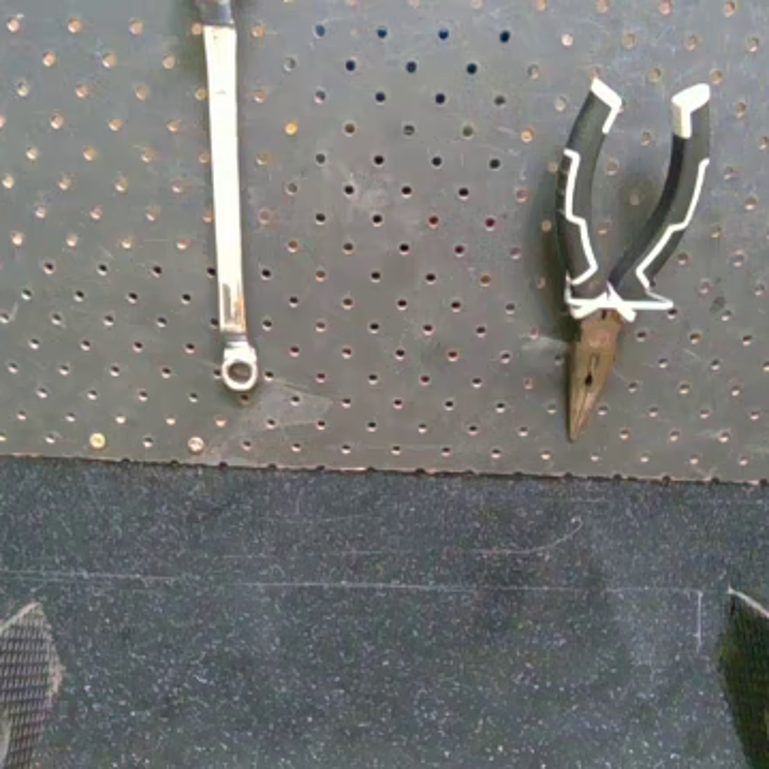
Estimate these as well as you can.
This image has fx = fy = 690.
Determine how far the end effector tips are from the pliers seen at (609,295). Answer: 238 millimeters
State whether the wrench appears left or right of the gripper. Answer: left
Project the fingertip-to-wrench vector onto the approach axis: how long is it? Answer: 238 millimeters
